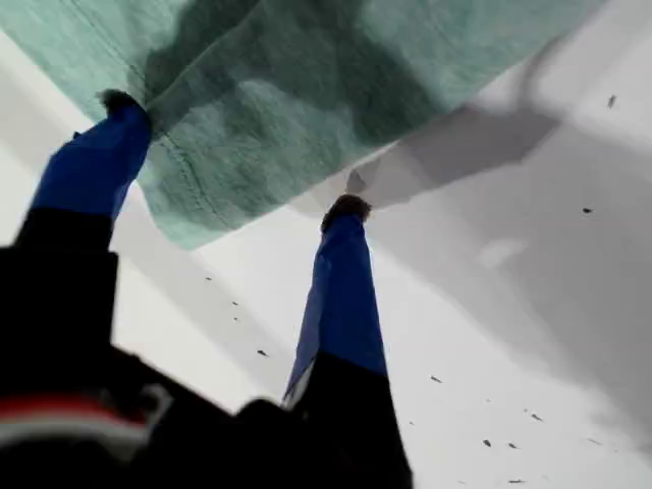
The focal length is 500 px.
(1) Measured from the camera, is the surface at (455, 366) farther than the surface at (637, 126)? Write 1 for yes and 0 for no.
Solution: 1
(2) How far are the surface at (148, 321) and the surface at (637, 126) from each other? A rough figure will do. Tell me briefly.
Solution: 20 centimetres
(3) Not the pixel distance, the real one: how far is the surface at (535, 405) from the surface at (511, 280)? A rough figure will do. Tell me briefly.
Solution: Around 6 centimetres, point to point.
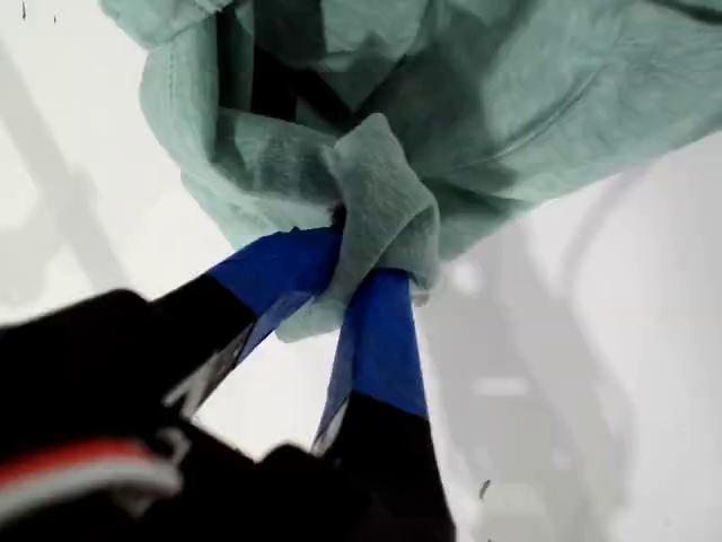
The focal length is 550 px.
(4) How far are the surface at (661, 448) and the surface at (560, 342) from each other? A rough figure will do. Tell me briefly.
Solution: 6 centimetres
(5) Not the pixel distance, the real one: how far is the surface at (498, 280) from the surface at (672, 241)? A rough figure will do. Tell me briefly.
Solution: Around 6 centimetres, point to point.
